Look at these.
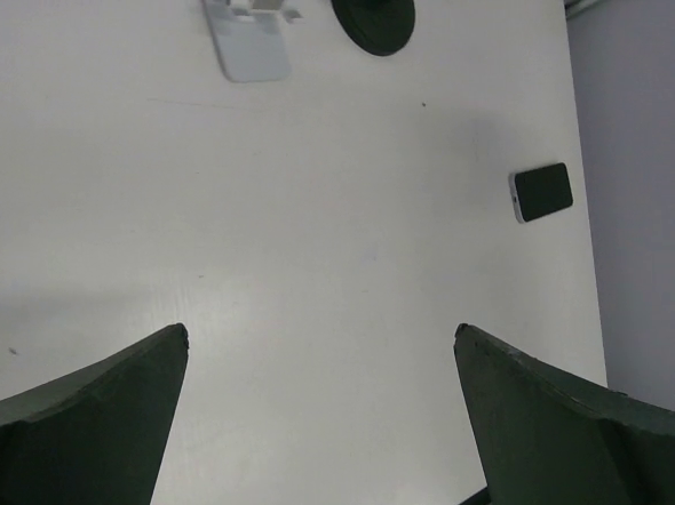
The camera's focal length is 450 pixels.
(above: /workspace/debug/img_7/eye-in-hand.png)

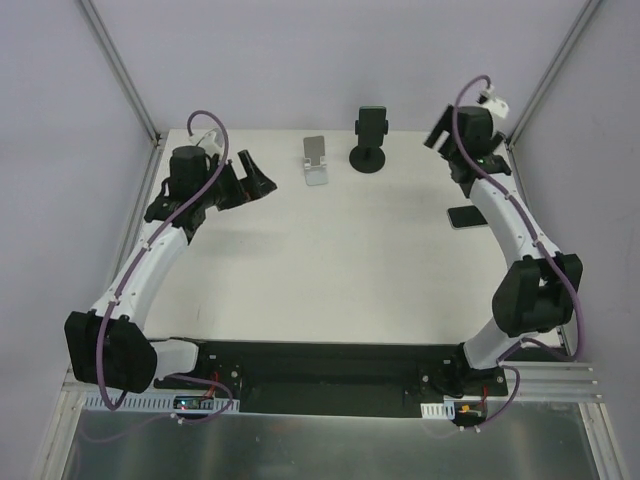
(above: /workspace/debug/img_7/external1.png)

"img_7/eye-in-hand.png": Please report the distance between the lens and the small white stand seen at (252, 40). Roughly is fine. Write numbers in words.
Thirty-nine centimetres.
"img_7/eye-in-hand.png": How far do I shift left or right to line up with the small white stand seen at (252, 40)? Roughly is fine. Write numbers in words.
Left six centimetres.
